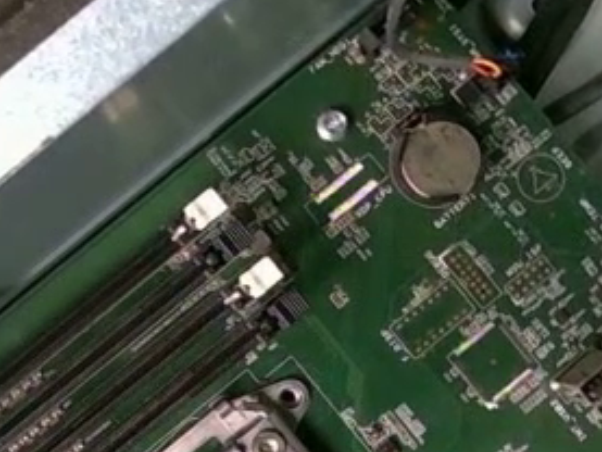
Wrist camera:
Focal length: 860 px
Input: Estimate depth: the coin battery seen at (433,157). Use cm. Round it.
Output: Depth: 22cm.
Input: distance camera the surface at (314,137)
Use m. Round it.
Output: The surface at (314,137) sits about 0.22m away.
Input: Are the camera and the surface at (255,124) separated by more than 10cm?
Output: yes
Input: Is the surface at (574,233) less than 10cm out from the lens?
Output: no
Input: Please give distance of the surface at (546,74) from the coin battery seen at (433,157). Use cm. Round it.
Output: Somewhere around 5cm.
